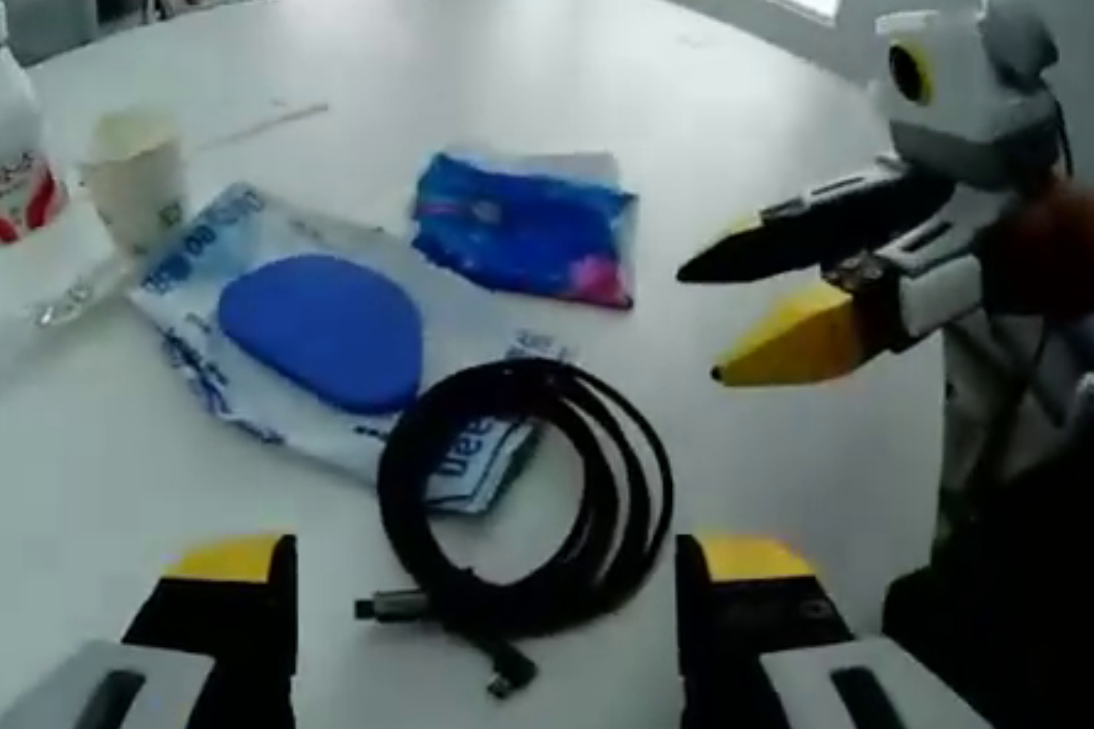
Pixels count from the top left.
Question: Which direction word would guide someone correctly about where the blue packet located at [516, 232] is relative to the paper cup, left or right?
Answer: right

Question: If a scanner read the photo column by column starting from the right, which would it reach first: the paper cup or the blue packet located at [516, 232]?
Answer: the blue packet

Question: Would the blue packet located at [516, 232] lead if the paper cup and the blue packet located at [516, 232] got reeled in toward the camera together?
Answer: no

